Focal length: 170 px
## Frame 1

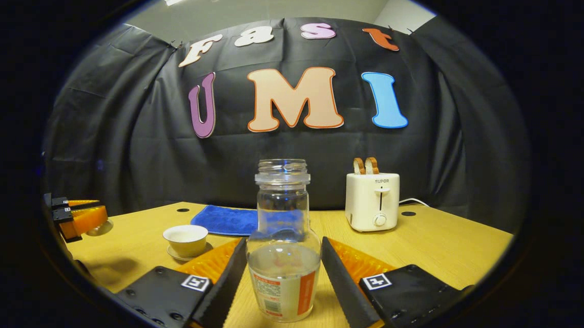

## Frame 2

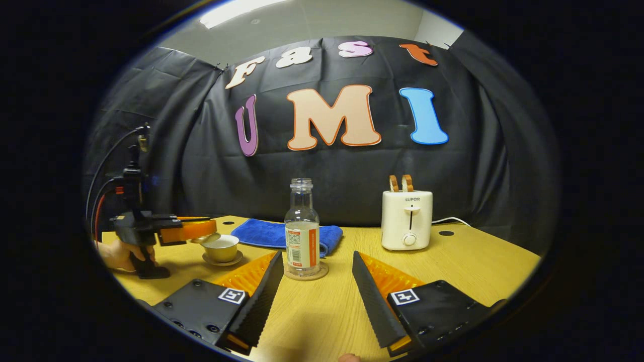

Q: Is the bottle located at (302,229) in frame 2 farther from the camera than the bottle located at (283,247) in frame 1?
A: yep
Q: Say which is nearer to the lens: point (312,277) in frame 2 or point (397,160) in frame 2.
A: point (312,277) in frame 2
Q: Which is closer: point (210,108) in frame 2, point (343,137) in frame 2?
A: point (343,137) in frame 2
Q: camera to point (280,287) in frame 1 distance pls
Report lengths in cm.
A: 8.7cm
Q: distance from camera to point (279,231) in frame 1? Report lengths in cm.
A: 10.7cm
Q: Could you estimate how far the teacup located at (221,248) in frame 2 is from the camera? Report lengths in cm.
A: 24.0cm
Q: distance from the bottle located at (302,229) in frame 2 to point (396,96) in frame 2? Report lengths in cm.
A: 63.9cm
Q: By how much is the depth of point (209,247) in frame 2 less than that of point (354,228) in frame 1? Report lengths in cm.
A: 14.4cm
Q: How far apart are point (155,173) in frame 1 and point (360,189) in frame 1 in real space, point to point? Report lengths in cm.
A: 99.6cm
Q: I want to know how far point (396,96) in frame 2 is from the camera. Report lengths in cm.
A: 50.6cm
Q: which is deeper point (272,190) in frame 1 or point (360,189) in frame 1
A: point (360,189) in frame 1
